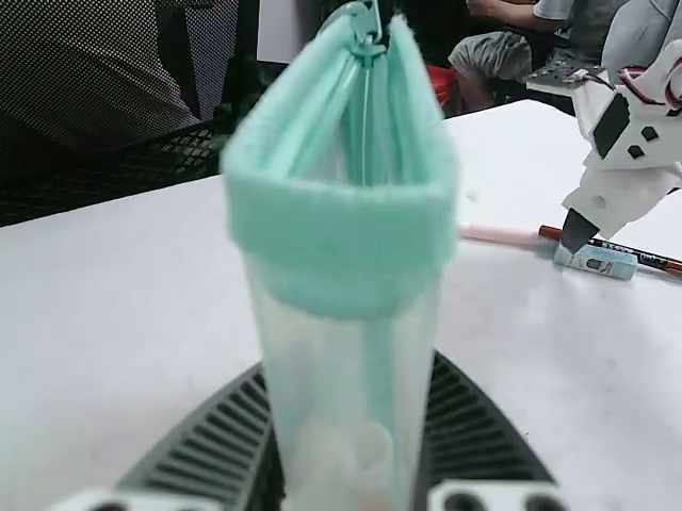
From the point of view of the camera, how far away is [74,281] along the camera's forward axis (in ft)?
1.200

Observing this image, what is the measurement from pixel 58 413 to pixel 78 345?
0.052 meters

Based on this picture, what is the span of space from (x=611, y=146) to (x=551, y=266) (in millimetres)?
107

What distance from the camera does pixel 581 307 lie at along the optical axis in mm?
326

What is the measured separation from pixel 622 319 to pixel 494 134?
28.8cm

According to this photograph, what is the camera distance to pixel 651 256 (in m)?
0.352

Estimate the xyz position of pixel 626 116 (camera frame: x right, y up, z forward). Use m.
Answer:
(0.157, 0.079, 0.267)

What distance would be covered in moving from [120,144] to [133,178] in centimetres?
5.1

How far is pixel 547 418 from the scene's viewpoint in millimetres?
262

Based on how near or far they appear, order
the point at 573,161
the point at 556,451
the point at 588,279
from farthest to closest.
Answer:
the point at 573,161
the point at 588,279
the point at 556,451

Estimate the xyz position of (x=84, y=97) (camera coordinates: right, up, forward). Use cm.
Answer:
(-30.6, 19.3, 57.4)

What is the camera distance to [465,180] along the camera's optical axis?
1.517 ft

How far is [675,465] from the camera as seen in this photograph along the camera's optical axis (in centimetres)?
23.6

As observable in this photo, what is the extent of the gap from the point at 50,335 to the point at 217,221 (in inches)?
6.09

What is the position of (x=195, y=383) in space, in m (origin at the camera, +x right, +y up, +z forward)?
(-0.088, -0.074, 0.287)

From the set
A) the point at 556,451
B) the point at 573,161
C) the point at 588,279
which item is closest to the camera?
the point at 556,451

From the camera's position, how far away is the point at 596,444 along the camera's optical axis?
0.815 feet

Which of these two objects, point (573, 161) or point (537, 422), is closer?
point (537, 422)

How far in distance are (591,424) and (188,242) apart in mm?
315

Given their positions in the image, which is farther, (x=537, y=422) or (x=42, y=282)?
(x=42, y=282)

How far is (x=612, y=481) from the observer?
0.232 meters

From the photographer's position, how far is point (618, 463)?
240 millimetres

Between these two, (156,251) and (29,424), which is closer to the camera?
(29,424)
